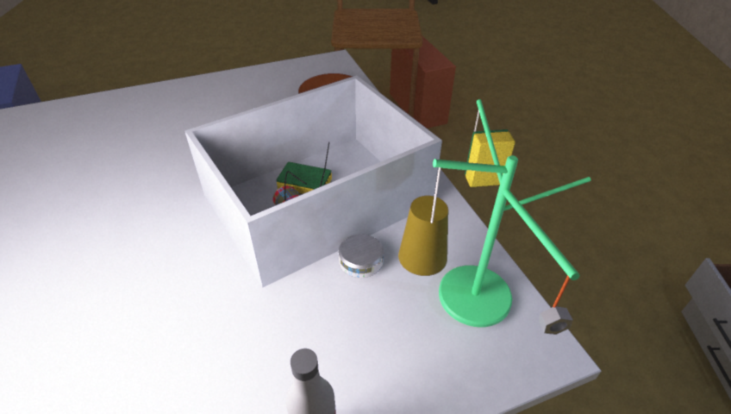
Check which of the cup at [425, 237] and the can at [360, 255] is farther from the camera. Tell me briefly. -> The can sits farther back.
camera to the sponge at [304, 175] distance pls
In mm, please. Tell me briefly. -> Maybe 1052 mm.
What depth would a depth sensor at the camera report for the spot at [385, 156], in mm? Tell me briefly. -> That's 1102 mm.
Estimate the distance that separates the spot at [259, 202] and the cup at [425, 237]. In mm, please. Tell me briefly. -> Close to 447 mm.
